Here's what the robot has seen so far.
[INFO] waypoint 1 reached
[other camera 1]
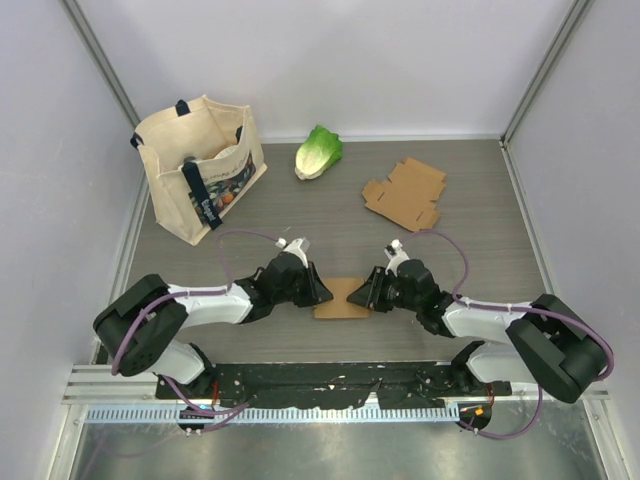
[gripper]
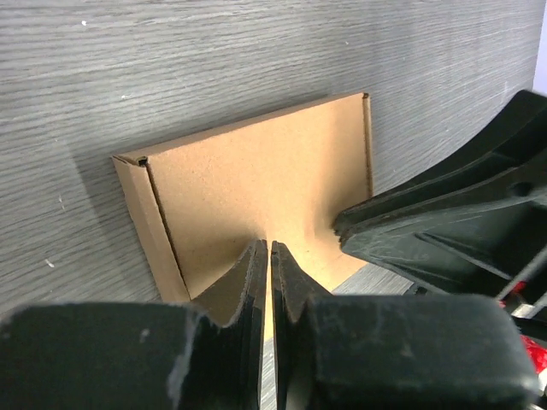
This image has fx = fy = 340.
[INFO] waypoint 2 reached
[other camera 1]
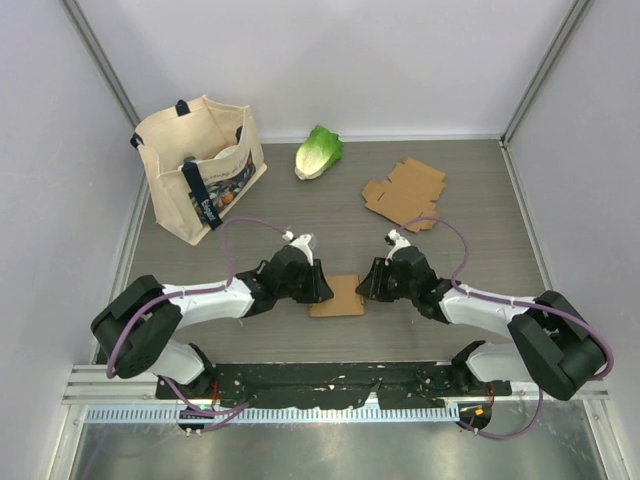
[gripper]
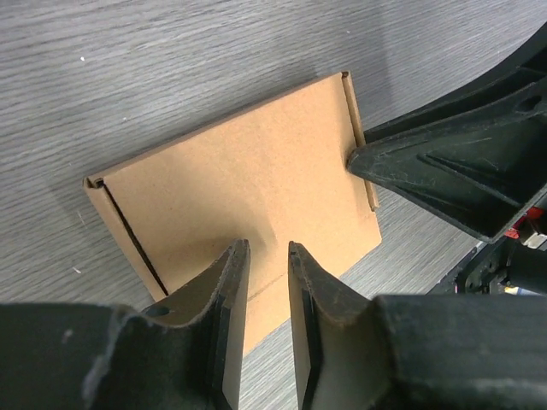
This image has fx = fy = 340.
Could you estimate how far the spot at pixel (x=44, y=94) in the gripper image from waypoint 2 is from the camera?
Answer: 123 mm
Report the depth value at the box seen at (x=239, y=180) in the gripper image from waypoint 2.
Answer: 149 mm
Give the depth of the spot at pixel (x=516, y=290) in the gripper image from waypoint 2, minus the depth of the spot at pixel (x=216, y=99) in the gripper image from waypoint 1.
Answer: 236 mm
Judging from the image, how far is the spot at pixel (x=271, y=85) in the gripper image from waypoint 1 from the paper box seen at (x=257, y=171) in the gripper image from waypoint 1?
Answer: 55 mm
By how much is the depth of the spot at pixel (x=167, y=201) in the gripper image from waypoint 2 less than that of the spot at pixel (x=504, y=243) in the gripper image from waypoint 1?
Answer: 29 mm
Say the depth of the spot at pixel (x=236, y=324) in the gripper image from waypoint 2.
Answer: 106 mm
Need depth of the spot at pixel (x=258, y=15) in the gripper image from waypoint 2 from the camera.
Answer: 165 mm
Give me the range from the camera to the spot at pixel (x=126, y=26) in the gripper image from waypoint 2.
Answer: 134 mm
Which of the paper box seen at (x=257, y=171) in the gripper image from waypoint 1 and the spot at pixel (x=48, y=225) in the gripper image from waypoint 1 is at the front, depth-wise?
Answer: the spot at pixel (x=48, y=225) in the gripper image from waypoint 1
